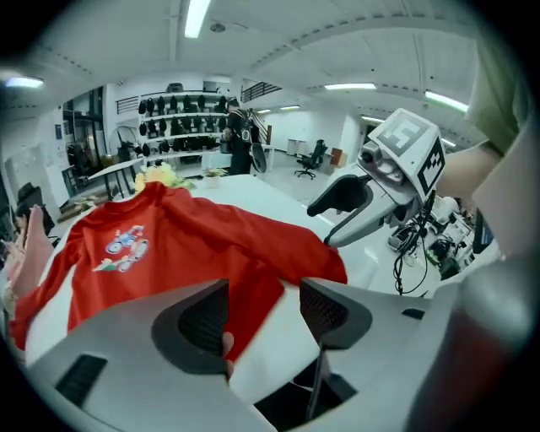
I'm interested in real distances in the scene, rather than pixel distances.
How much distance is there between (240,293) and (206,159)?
7.970 ft

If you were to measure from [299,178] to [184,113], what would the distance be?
314.1 centimetres

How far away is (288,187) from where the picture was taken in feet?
9.15

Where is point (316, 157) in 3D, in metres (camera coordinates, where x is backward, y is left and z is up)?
(-3.136, -1.332, 1.585)

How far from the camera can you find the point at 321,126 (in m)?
4.22

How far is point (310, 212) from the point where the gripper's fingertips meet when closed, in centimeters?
12.6

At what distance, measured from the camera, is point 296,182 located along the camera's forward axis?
10.298 ft

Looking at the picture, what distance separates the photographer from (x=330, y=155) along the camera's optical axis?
14.052 ft

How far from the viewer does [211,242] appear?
0.20 m

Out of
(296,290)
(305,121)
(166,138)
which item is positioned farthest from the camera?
(305,121)

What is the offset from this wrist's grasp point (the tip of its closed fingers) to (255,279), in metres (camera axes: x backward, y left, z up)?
(-0.061, 0.026, -0.039)

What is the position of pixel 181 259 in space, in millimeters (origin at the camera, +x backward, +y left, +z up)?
(-175, 138, -71)

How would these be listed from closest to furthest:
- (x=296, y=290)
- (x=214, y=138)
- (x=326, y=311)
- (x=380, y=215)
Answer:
(x=326, y=311) → (x=380, y=215) → (x=296, y=290) → (x=214, y=138)

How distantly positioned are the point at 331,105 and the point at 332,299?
5.96 meters

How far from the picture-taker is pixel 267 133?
17.954 feet

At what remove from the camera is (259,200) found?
0.40 m

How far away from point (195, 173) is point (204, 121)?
3.744 ft

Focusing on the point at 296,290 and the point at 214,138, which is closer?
the point at 296,290

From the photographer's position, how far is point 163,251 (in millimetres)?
172

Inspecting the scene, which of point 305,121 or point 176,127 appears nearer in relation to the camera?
point 176,127

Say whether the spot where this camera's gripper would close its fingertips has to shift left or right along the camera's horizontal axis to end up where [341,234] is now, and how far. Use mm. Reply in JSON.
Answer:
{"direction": "right", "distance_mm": 82}

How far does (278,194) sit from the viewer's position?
445 mm

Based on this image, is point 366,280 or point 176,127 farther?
point 176,127

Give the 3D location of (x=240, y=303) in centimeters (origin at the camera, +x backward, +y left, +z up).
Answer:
(-14.4, 3.6, -11.5)

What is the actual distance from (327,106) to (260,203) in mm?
5778

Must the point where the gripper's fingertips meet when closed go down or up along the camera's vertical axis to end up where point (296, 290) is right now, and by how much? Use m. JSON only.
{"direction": "down", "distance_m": 0.061}

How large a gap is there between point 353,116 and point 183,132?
5623mm
